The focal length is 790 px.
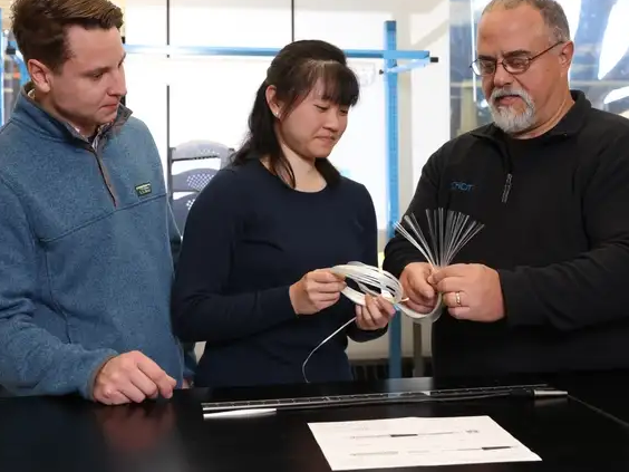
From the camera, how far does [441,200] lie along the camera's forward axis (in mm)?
1752

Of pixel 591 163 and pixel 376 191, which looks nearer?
pixel 591 163

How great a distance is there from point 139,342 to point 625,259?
868mm

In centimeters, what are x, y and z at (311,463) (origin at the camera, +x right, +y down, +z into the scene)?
(0, 26, 91)

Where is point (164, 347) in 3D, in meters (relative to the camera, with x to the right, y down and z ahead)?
(-0.28, 0.21, 1.45)

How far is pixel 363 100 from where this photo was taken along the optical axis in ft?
14.4

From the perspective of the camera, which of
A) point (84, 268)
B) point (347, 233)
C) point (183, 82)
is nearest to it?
point (84, 268)

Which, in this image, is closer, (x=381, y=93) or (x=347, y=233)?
(x=347, y=233)

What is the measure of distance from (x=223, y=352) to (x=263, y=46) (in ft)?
10.2

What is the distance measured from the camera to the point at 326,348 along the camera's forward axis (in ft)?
5.10

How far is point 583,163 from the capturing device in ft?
5.07

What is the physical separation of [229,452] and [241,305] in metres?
0.49

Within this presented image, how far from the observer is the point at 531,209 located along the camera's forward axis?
1.56m

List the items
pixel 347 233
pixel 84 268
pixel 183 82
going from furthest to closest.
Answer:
1. pixel 183 82
2. pixel 347 233
3. pixel 84 268

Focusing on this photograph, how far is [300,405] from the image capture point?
1.15 m

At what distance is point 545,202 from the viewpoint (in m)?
1.56

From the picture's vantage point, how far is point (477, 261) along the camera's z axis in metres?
1.60

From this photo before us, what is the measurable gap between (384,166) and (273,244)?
9.79 ft

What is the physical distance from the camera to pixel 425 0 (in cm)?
449

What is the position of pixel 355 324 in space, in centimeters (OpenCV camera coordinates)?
(8, 18, 160)

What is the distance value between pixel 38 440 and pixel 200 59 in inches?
120

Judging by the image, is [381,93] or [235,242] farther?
[381,93]

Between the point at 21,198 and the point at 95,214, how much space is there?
0.42 feet
